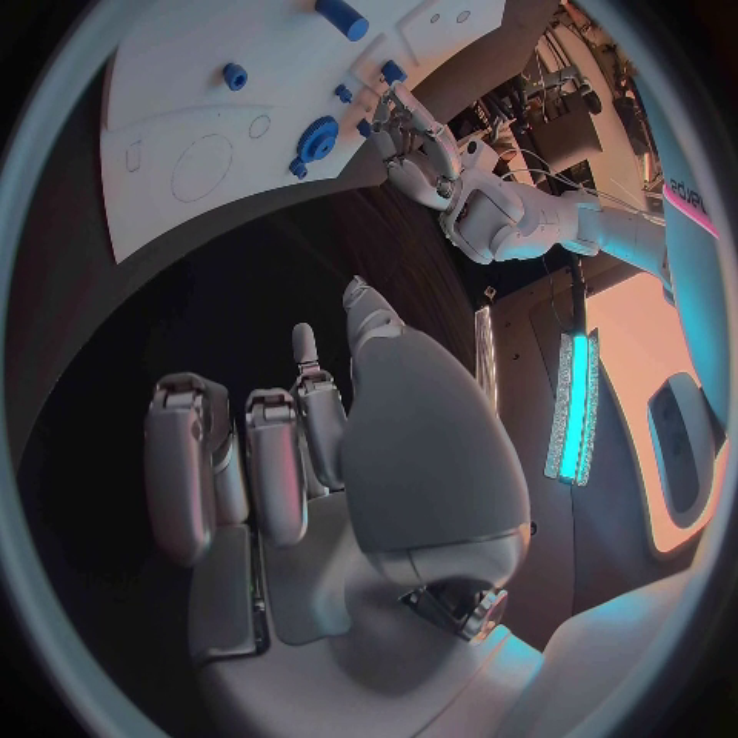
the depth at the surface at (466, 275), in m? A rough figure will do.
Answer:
Around 2.51m.
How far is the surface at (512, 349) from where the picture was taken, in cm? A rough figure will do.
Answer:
It's roughly 180cm from the lens.
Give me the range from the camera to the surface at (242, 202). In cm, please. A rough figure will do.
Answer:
I'd say 22cm.
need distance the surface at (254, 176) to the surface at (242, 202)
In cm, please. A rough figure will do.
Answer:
~4cm
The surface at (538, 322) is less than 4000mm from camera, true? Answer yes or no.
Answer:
yes
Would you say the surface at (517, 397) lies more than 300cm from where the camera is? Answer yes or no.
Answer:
no
